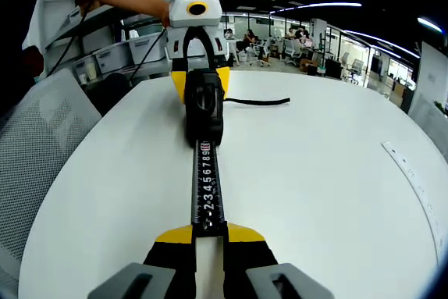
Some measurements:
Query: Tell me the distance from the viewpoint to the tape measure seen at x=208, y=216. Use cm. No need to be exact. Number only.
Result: 12
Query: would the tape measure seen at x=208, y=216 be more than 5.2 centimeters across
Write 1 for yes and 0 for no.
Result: 0
